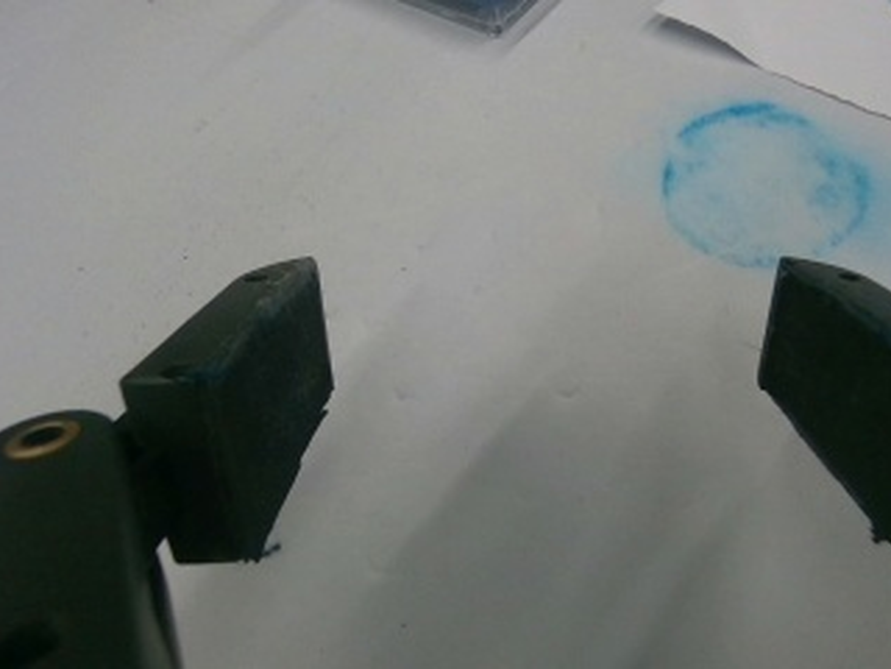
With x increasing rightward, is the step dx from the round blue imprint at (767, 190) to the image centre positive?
No.
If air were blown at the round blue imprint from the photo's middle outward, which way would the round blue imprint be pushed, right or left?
Right.
